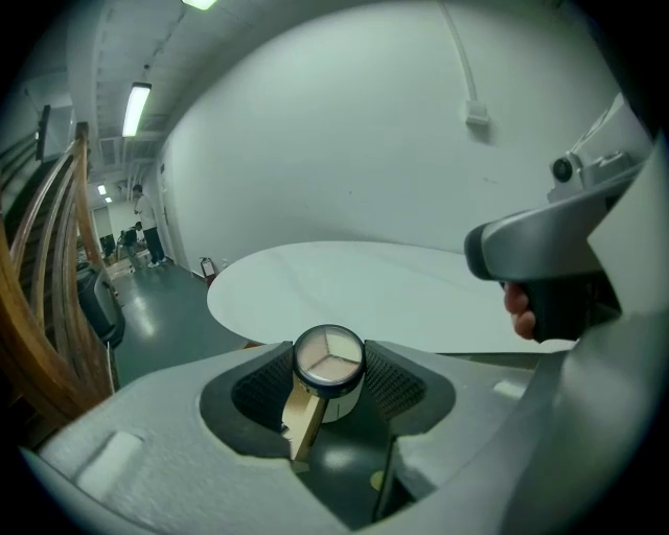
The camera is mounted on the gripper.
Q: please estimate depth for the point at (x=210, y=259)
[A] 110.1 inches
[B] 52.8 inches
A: B
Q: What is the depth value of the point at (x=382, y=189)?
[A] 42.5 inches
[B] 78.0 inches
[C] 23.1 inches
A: C
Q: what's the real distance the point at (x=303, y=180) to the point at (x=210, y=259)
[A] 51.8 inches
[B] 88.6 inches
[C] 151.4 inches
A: A
